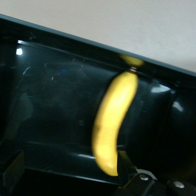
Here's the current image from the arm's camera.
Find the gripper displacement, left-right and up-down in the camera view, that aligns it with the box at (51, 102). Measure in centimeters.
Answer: 3.9 centimeters to the left / 4.8 centimeters up
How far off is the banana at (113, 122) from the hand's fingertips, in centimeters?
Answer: 10.1 centimeters
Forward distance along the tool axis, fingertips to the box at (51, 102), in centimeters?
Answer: 10.7 centimeters
